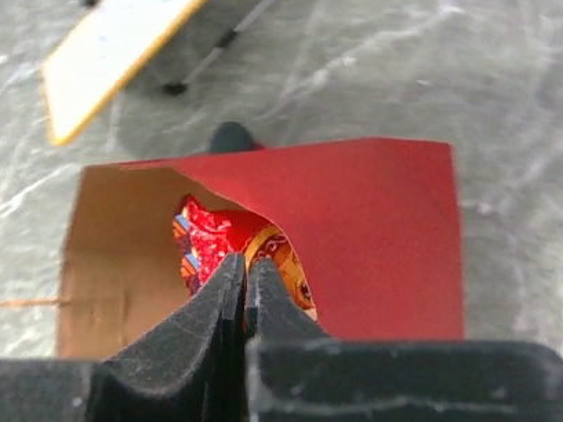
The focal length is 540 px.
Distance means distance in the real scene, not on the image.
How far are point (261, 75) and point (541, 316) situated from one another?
35.3 centimetres

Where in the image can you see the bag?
[371, 229]

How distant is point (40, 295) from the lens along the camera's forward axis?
610 mm

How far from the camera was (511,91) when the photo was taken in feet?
1.64

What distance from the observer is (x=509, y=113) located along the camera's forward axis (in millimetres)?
499

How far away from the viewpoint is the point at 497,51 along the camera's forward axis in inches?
19.98

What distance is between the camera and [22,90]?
649mm

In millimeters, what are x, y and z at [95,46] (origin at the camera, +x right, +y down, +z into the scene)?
(-186, -165, 533)

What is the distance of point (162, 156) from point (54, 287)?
19.3 centimetres

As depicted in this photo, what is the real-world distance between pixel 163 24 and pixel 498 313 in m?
0.39

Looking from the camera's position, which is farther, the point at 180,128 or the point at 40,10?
the point at 40,10

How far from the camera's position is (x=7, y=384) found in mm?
33

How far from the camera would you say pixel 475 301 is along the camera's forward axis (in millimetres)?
490

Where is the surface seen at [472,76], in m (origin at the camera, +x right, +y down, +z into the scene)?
(0.180, -0.127, 0.511)

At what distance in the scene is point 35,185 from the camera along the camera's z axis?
0.63m

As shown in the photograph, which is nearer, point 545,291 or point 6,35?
point 545,291

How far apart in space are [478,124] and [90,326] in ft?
1.25
